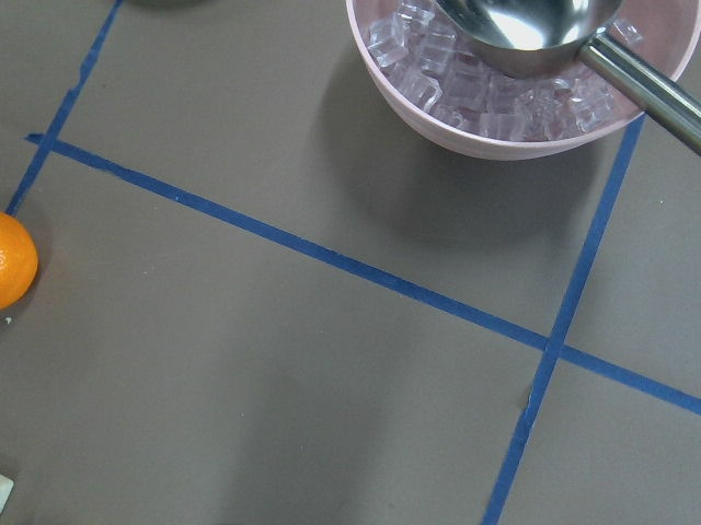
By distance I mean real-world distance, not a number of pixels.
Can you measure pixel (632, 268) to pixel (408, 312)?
15.7 cm

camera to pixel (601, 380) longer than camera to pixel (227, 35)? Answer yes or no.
no

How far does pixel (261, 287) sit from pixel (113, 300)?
10.8 cm

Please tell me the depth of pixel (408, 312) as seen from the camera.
35.1 cm

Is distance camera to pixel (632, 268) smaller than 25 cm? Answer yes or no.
no

